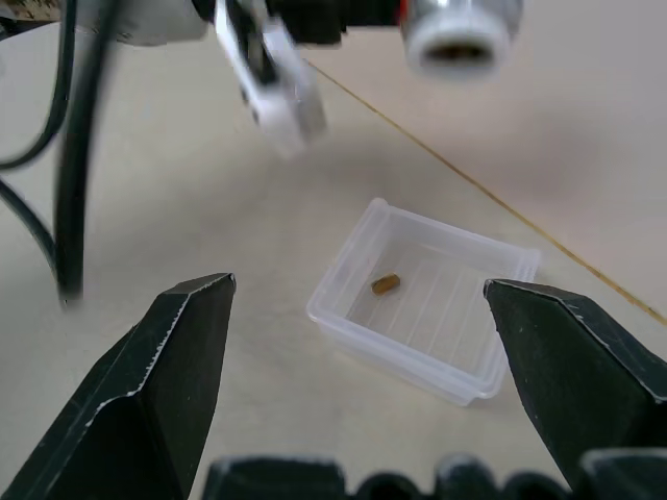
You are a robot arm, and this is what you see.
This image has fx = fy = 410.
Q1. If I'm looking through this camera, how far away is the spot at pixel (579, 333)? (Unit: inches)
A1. around 2.7 in

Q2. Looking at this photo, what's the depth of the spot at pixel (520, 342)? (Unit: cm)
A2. around 8.8 cm

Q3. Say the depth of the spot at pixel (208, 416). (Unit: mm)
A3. around 80 mm

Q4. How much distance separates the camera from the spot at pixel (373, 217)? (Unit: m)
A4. around 0.295 m

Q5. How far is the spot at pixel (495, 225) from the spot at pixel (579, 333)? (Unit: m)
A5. around 0.238 m

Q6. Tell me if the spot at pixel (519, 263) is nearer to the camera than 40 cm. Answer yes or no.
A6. yes

